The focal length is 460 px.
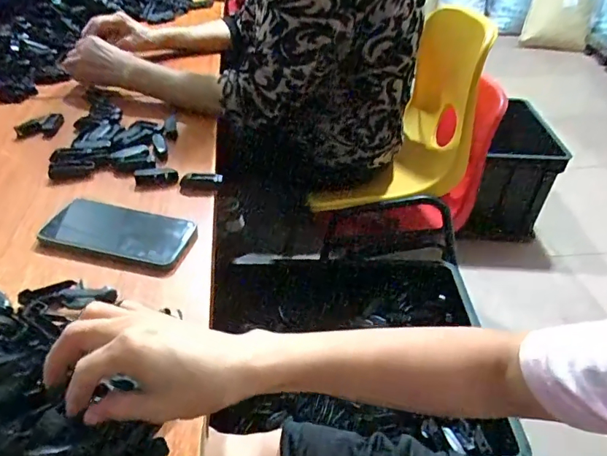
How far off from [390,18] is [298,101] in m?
0.20

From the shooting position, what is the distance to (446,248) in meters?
0.98

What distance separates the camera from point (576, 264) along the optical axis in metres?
1.42

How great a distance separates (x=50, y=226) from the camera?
0.52 m

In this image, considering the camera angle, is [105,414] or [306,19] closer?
[105,414]

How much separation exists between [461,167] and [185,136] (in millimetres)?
580

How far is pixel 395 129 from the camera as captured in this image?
2.930 feet

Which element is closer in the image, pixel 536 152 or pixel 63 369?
pixel 63 369

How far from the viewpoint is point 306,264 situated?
92.6 centimetres

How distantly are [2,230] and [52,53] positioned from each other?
20.26 inches

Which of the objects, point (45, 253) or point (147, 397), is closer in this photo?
point (147, 397)

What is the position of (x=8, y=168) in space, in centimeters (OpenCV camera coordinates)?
(-41.1, -8.3, 64.0)

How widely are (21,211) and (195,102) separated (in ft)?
1.11

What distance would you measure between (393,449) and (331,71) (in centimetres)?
59.3

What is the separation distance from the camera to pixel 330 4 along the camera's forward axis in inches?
27.48

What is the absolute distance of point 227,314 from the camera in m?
0.91

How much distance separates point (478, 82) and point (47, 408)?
0.89 meters

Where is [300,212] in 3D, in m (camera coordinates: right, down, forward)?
(-0.007, -0.033, 0.961)

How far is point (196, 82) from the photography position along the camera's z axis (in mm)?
752

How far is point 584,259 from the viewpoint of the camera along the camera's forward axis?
56.39 inches

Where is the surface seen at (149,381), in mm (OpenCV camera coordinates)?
(-93, 92, 277)

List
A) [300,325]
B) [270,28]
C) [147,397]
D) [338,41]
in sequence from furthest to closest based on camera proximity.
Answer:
[300,325], [338,41], [270,28], [147,397]

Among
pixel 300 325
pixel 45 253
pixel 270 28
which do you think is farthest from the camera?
pixel 300 325
